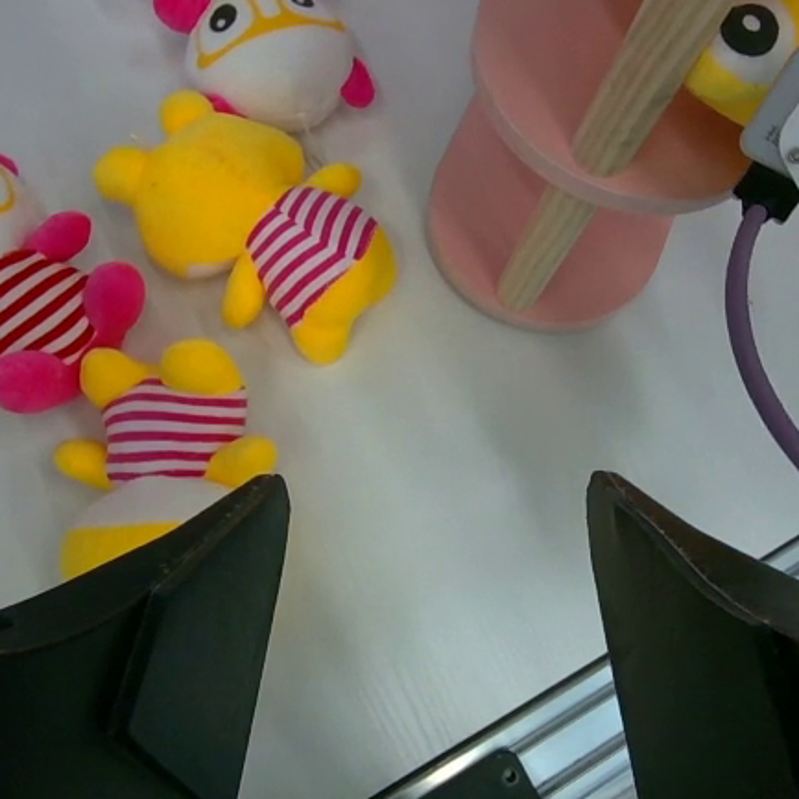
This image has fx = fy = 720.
### Should the gripper head right in the camera's view if it wants to get sideways closer to the yellow stuffed toy at <222, 196>?
[A] no
[B] yes
[A] no

### Which side edge, right or left, could the yellow stuffed toy at <222, 196> reach with the shorter sideways trip?
[A] right
[B] left
[B] left

